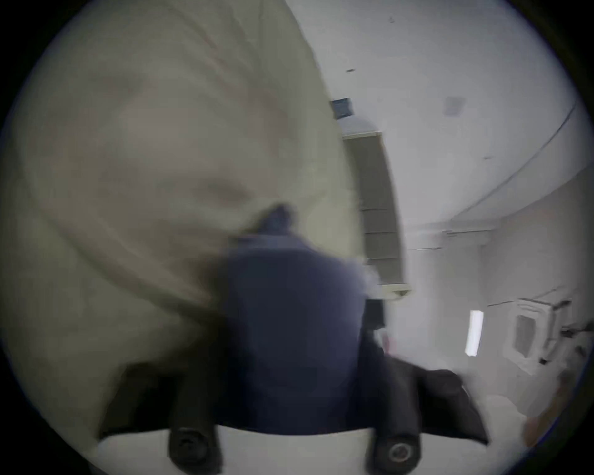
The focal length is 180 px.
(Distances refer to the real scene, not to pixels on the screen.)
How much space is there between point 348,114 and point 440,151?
1.10 metres

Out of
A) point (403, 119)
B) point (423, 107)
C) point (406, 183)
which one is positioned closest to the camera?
point (423, 107)

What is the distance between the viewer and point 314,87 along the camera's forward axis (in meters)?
0.38

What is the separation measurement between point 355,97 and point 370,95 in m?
0.10

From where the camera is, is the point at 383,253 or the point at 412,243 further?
the point at 412,243

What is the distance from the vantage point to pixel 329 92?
2.860ft

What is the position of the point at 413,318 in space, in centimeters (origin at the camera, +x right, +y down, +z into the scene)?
(194.7, 136.5, 234.4)

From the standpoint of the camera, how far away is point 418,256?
8.184ft

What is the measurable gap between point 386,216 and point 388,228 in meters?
0.09

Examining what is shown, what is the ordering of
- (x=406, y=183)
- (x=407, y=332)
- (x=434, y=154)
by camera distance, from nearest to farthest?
1. (x=434, y=154)
2. (x=406, y=183)
3. (x=407, y=332)

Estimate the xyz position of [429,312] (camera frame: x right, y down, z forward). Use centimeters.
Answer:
(224.0, 125.9, 226.1)

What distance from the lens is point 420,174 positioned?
5.731 ft

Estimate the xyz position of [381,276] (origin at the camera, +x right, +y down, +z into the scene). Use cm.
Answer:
(52.9, 24.6, 100.7)

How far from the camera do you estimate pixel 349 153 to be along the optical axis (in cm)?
121.0

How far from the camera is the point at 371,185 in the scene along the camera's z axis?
43.69 inches

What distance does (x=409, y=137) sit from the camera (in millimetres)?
1187

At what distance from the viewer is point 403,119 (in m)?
1.01

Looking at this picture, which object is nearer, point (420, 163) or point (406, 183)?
point (420, 163)

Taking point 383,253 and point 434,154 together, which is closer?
point 383,253

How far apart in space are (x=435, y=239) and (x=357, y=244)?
96.21 inches

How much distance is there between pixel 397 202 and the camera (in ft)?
3.42

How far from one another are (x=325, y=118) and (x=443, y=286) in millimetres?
3218

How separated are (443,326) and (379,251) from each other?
2.71 m
